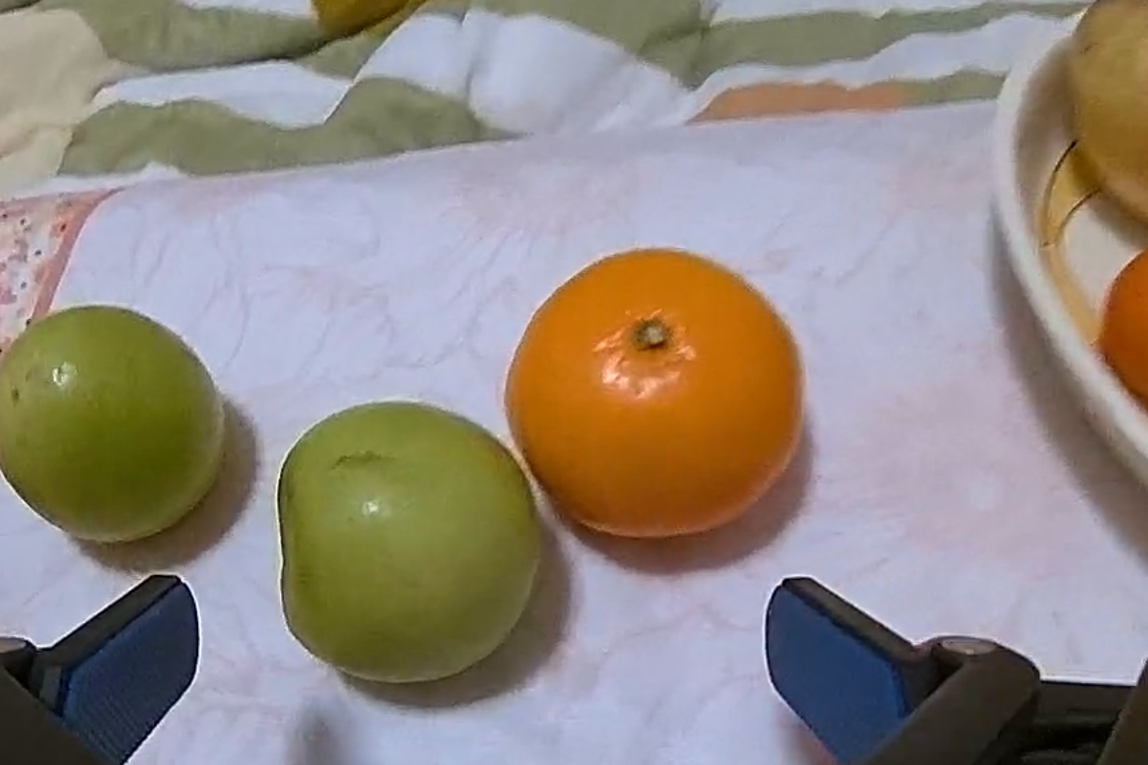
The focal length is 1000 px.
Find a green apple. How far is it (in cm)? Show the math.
Pixel: (411, 541)
Endpoints: (409, 402), (409, 682)
Size in the image = 682 - 402 = 280 px
Real size ≈ 5.2 cm
Depth = focal length · real size / size in the image = 1000 · 5.2 / 280 = 18.6 cm
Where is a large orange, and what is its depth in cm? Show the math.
Pixel: (658, 378)
Endpoints: (507, 393), (801, 393)
Size in the image = 801 - 507 = 294 px
Real size ≈ 5.7 cm
Depth = focal length · real size / size in the image = 1000 · 5.7 / 294 = 19.4 cm
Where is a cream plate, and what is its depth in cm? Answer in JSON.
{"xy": [1030, 123], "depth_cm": 22.3}
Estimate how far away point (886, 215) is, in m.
0.247
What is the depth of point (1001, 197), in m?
0.202
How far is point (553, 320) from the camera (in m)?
0.192
